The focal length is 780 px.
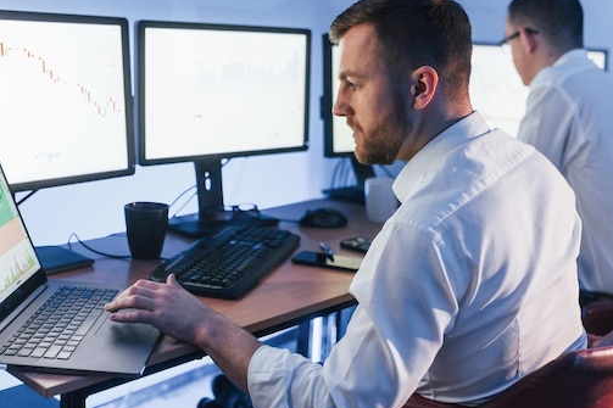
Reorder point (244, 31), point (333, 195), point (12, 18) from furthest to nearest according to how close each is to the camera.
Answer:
point (333, 195) > point (244, 31) > point (12, 18)

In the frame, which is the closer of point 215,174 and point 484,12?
point 215,174

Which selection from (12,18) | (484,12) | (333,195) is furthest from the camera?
(484,12)

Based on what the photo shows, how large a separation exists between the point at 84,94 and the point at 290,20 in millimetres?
1081

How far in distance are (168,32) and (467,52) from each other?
83 centimetres

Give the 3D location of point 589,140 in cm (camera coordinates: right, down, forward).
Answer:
(73, -16, 201)

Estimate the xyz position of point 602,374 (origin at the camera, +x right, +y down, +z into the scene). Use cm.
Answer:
(38, 22, 101)

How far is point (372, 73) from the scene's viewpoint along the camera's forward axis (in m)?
1.21

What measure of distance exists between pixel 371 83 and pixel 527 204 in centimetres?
31

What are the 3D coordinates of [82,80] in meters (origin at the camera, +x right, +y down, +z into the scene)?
(-0.47, -0.26, 1.64)

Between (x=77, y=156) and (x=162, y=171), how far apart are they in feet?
2.14

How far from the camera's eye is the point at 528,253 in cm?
106

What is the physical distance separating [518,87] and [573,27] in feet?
1.66

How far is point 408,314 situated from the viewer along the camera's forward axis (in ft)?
3.28

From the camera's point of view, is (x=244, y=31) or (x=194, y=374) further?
(x=194, y=374)

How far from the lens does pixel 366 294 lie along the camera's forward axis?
103cm

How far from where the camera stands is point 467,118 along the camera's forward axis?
120cm

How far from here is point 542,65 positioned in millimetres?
2243

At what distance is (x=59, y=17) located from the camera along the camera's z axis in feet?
5.12

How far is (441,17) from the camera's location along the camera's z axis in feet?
3.90

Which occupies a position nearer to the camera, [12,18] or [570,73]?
[12,18]

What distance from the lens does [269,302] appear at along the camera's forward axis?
56.2 inches

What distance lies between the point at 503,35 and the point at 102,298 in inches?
98.1
